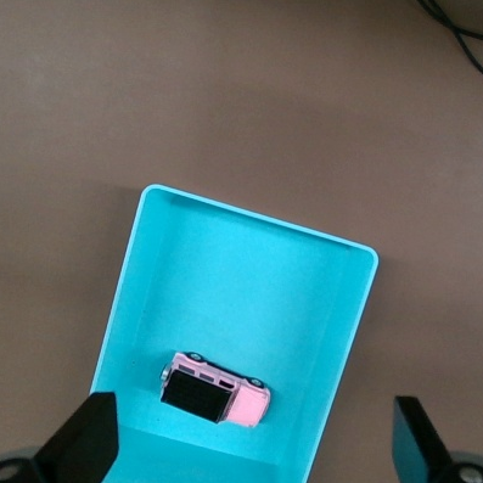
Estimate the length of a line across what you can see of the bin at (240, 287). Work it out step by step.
Physical span ≈ 23.8 cm
Opposite edges: (106, 328), (335, 395)
Apparent span = sqrt((335 - 106)^2 + (395 - 328)^2) = 239 px
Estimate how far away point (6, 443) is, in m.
0.575
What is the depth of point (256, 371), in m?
0.573
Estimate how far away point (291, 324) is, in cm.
56.8
